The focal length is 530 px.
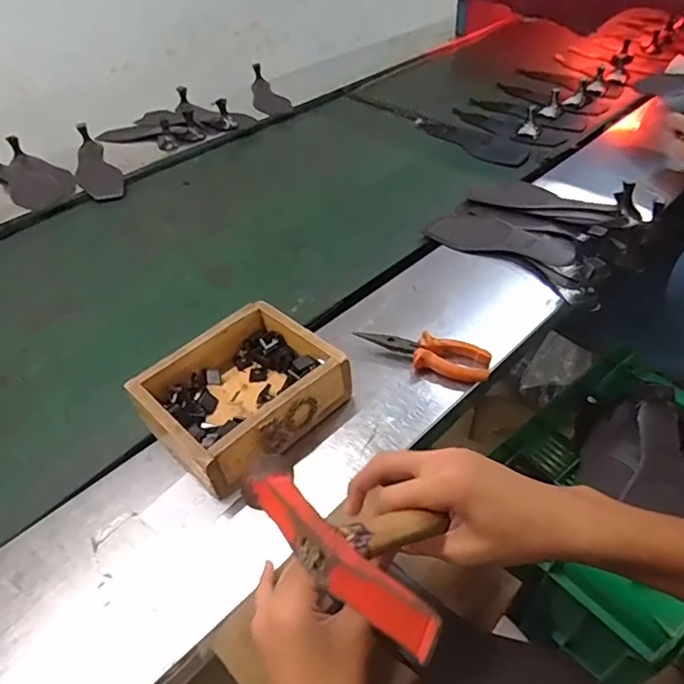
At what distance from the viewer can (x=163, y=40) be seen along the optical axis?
181.3cm

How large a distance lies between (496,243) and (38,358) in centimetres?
63.8

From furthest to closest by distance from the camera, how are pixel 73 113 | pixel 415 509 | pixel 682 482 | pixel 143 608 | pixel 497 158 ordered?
pixel 73 113, pixel 497 158, pixel 682 482, pixel 143 608, pixel 415 509

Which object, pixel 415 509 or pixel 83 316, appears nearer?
pixel 415 509

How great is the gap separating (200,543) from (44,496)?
214 mm

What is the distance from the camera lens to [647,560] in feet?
1.067

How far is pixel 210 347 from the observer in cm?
59.6

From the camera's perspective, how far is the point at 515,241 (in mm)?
742

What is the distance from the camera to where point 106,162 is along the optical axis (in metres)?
1.020

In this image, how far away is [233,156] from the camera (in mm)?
1023

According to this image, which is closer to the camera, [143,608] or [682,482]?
[143,608]

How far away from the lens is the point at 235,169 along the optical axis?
39.44 inches

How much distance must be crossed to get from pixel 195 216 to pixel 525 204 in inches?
21.34

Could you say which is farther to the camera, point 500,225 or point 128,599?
point 500,225

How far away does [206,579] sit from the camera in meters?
0.453

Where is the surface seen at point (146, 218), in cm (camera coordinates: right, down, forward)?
(-33.3, -20.9, 89.8)

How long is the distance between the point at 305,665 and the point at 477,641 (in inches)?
5.44

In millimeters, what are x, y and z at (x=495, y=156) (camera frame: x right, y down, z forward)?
(287, -346, 988)

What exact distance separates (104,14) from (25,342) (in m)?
1.515

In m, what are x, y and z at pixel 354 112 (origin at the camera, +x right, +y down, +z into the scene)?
(0.027, -0.501, 1.151)

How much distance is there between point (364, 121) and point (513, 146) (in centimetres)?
31.5

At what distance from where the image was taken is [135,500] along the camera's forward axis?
0.503m

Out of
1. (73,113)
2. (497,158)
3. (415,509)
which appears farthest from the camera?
(73,113)
